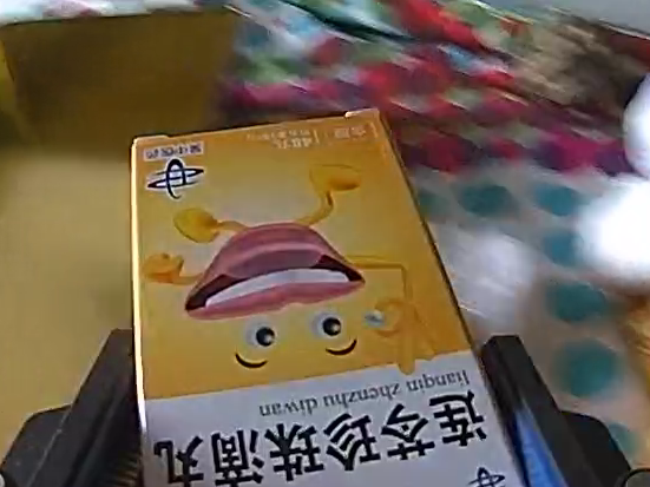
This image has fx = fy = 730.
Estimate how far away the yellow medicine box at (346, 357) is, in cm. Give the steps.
Physical size ~ 4.9 cm
Edge pixels: (140, 382), (473, 343)
Size in pixels = sqrt((473 - 140)**2 + (382 - 343)**2) = 335 px
Depth = focal length * physical size / size in pixels = 730 * 4.9 / 335 = 10.7 cm
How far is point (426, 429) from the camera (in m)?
0.093
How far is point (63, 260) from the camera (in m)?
0.293
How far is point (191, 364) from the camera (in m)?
0.101
